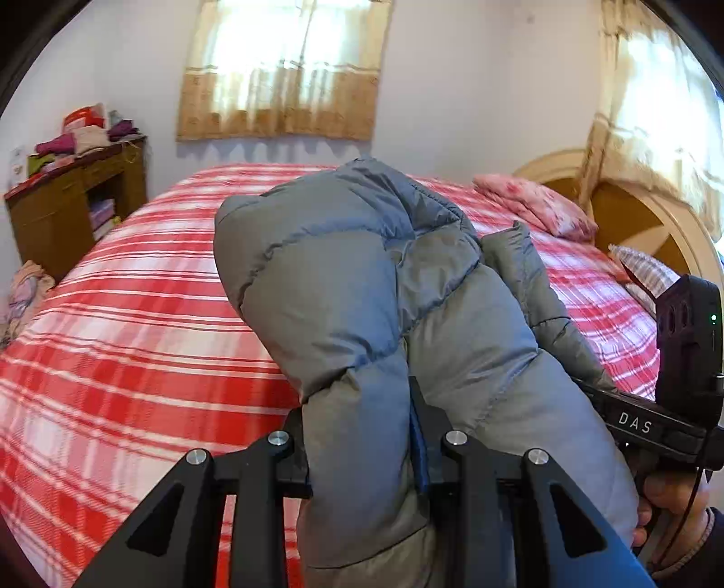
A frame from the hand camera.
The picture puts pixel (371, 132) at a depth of 1744mm.
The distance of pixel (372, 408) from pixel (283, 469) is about 34mm.
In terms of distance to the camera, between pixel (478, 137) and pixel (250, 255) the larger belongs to pixel (478, 137).
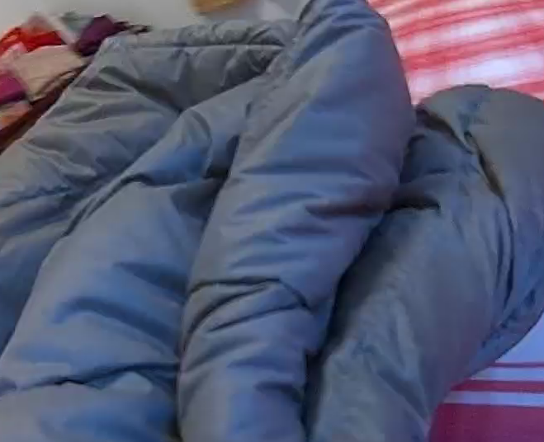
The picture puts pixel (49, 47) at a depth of 2040mm.
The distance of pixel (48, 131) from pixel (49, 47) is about 2189mm.
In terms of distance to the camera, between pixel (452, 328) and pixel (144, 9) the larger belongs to pixel (144, 9).
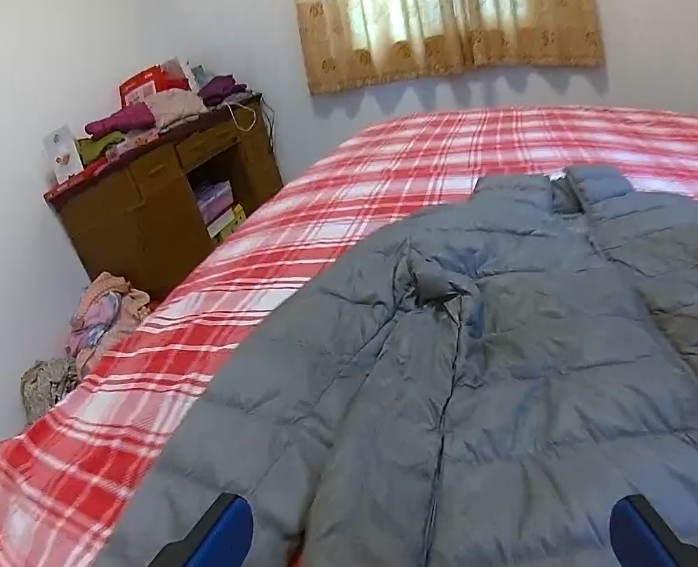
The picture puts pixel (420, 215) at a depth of 487mm.
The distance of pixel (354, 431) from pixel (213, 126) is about 2006mm.
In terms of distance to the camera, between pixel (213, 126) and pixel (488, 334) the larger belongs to pixel (213, 126).
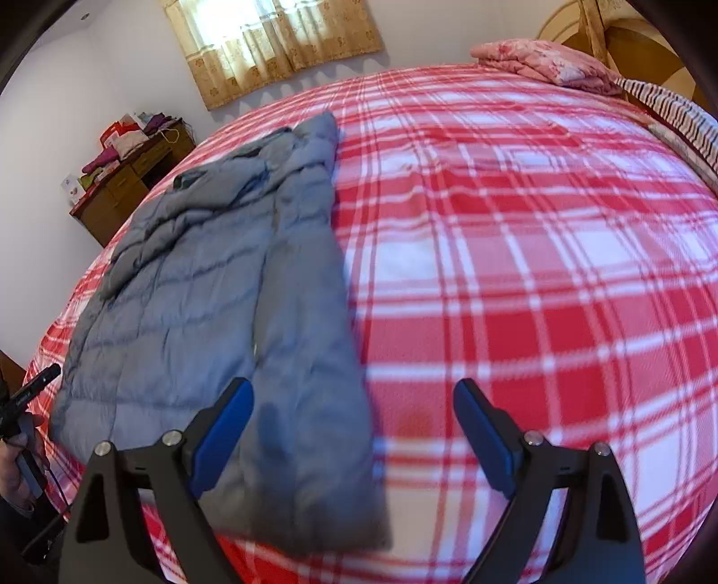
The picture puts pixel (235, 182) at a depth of 284mm.
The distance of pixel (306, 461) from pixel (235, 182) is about 301mm.
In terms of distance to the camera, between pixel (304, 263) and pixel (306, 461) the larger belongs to pixel (304, 263).
